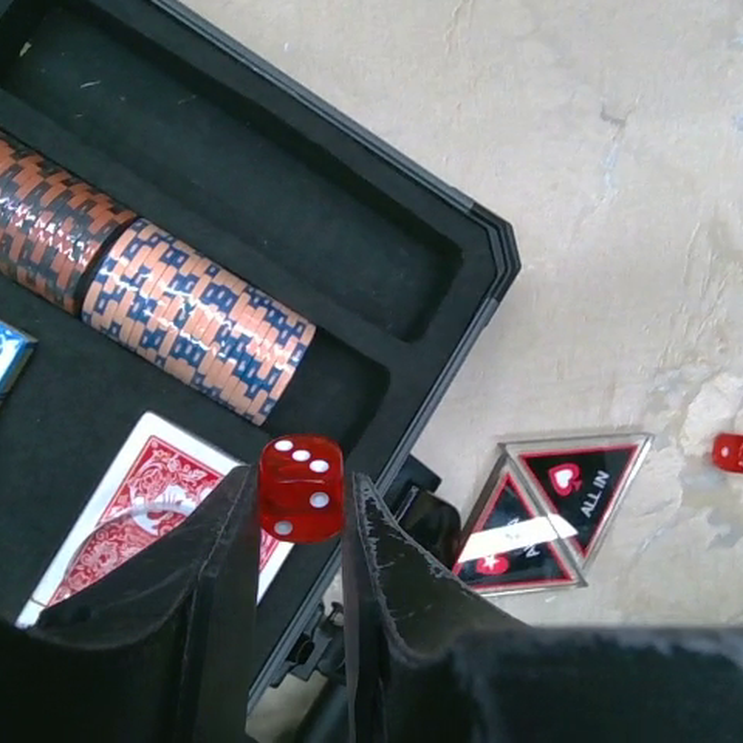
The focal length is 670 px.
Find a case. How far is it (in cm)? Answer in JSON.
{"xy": [112, 81], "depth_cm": 24.2}
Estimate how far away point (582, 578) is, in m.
0.299
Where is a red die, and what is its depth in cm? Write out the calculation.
Position in the image: (302, 471)
Edges: (257, 489), (342, 489)
Size in the image = 342 - 257 = 85 px
Actual size ≈ 1.6 cm
Depth = focal length * actual size / size in the image = 670 * 1.6 / 85 = 12.6 cm
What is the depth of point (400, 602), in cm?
7.7
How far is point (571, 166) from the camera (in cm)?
29.8
